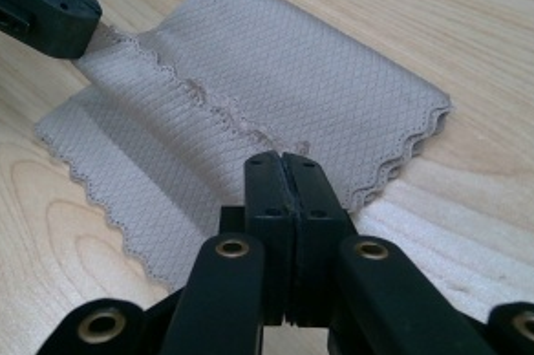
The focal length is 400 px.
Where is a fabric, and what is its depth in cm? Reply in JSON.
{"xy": [242, 81], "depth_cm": 16.5}
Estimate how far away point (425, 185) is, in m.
0.143
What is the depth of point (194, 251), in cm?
13.6
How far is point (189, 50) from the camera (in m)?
0.178
